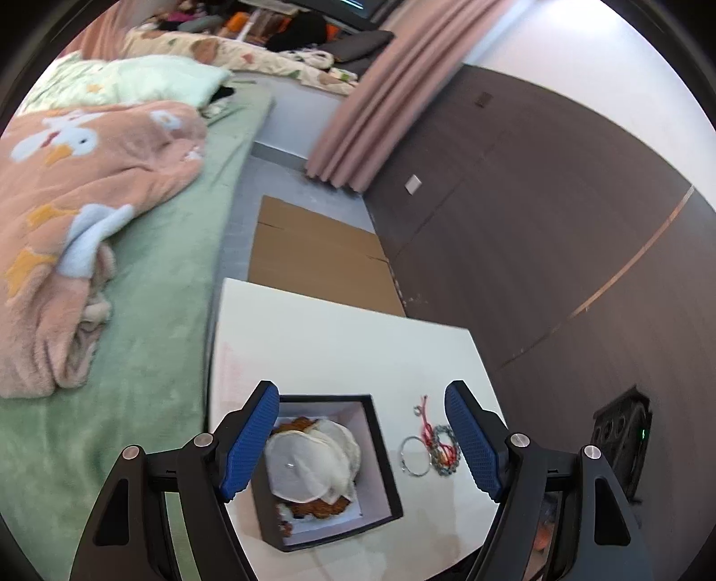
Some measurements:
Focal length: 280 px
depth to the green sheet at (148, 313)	21.6cm.
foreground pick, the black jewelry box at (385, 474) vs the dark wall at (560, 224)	The black jewelry box.
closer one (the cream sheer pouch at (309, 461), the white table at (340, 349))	The cream sheer pouch.
